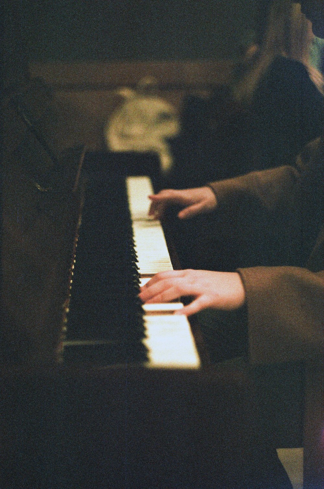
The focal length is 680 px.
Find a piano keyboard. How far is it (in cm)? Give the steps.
Pixel: (121, 284)
Opposite edges: (106, 177), (134, 362)
Apparent size = sqrt((134 - 106)^2 + (362 - 177)^2) = 187 px
True size: about 35.0 cm
Depth = focal length * true size / apparent size = 680 * 35.0 / 187 = 127.3 cm
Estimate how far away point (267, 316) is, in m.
1.286
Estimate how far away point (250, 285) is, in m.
1.295
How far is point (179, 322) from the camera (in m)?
1.208
